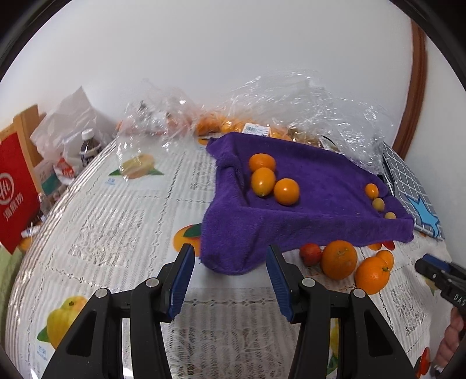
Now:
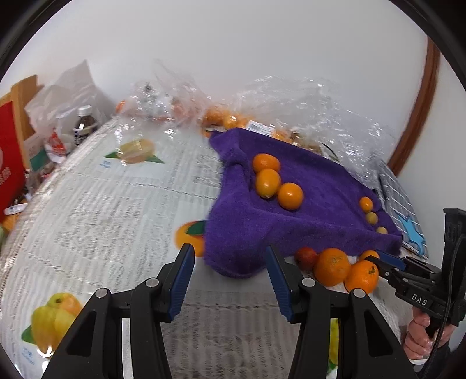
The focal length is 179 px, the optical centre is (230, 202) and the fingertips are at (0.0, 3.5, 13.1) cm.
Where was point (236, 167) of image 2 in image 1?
[228, 170]
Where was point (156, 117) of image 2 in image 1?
[153, 133]
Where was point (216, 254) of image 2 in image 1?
[211, 253]
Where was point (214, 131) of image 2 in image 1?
[211, 138]
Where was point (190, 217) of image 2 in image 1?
[188, 221]
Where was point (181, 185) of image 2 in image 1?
[179, 193]
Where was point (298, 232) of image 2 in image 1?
[292, 226]
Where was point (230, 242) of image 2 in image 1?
[224, 241]
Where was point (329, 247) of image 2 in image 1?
[333, 239]
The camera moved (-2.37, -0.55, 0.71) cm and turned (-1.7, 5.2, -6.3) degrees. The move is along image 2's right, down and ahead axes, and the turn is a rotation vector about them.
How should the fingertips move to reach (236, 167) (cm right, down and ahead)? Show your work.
Match in image 1: (228, 170)
Lens distortion: small
Without the rotation = (228, 170) rotated by (1.7, -5.2, 6.3) degrees = (216, 163)
Shift in x = 216 - 236 = -20 px
Pixels from centre = 216 - 230 = -14 px
Depth = (focal length * move right - pixels from centre * move ahead) / shift = (179 * (-2.37) - (-14) * 0.71) / (-20) = (-424.23 - (-9.94)) / (-20) = -414.29 / (-20) = 20.7 cm
Right of the camera = (x - centre x) * depth / focal length = (236 - 230) * 20.7 / 179 = 0.7 cm
Down from the camera = (y - centre y) * depth / focal length = (167 - 202) * 20.7 / 179 = -4.0 cm
Offset = (right, down, depth) - fingertips = (0.7, -4.0, 20.7) - (0.0, 3.5, 13.1) = (0.7, -7.5, 7.6) cm
Would closing now pinch that exact spot? no
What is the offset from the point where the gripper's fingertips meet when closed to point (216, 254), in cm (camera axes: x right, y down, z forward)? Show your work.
Match in image 1: (211, 253)
Lens distortion: small
Without the rotation = (211, 253) rotated by (1.7, -5.2, 6.3) degrees = (189, 245)
Shift in x = 189 - 216 = -27 px
Pixels from centre = 189 - 230 = -41 px
Depth = (focal length * move right - pixels from centre * move ahead) / shift = (179 * (-2.37) - (-41) * 0.71) / (-27) = (-424.23 - (-29.11)) / (-27) = -395.12 / (-27) = 14.6 cm
Right of the camera ≈ -1.2 cm
Down from the camera ≈ 4.4 cm
Offset = (right, down, depth) - fingertips = (-1.2, 4.4, 14.6) - (0.0, 3.5, 13.1) = (-1.2, 0.9, 1.5) cm
Would closing now pinch that exact spot? maybe
